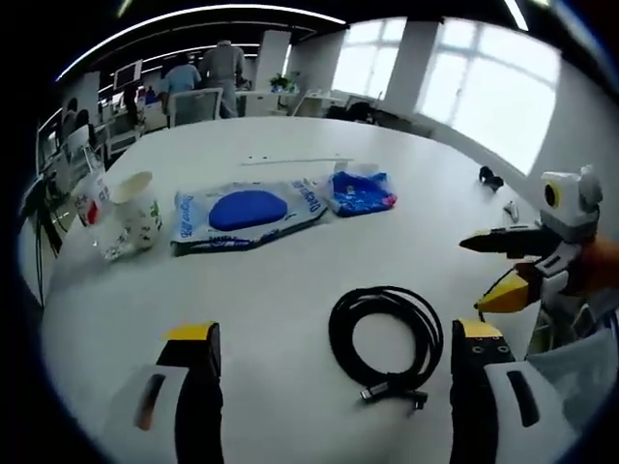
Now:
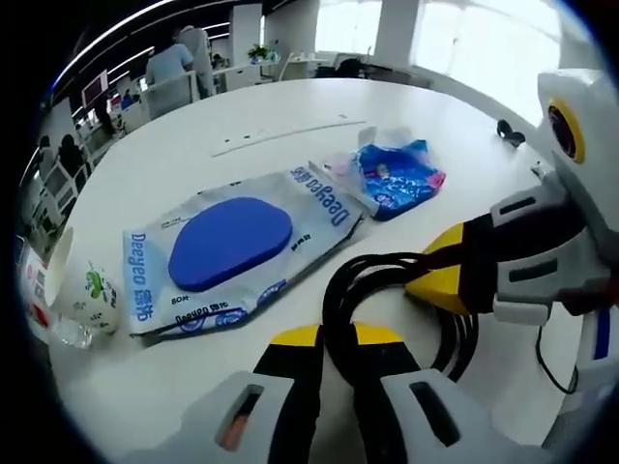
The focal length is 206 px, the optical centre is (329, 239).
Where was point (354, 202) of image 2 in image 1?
[325, 201]
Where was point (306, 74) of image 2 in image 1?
[318, 112]
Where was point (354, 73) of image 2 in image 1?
[363, 117]
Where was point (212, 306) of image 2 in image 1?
[232, 236]
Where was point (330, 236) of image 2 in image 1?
[307, 216]
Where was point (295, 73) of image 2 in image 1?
[309, 109]
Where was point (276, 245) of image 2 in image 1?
[275, 215]
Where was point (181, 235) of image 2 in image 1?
[219, 201]
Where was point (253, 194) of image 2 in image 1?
[267, 190]
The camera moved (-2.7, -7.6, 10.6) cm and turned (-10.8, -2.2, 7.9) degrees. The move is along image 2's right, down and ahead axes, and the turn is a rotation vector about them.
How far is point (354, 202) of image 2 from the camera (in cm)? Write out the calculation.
Same point in image 1: (325, 201)
Lens distortion: small
Corrected for the turn = (325, 201) rotated by (10.8, 2.2, -7.9) degrees = (325, 159)
Shift in y = 159 − 202 = -43 px
Pixels from centre = 159 − 239 = -80 px
Depth = (focal length × move down − pixels from centre × move ahead) / shift = (206 × (-7.6) − (-80) × 10.6) / (-43) = (-1565.6 − (-848)) / (-43) = -717.6 / (-43) = 16.7 cm
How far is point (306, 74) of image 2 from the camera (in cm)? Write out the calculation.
Same point in image 1: (318, 112)
Lens distortion: too large to triangulate
Depth ≈ 214.5 cm
